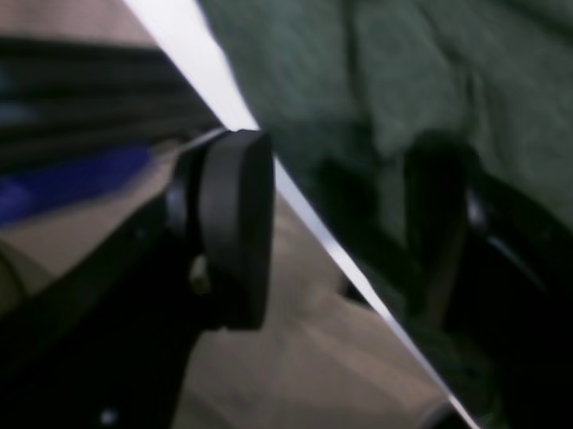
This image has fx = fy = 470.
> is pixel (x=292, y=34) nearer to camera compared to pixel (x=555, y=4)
Nope
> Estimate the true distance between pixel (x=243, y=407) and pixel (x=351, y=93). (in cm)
Around 102.0 centimetres
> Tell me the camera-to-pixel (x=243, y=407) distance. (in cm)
Around 104.4 centimetres
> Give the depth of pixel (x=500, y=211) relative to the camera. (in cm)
Around 7.5 centimetres
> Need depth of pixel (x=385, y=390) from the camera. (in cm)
Around 90.7 centimetres
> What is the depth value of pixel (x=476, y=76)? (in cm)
Around 12.0 centimetres
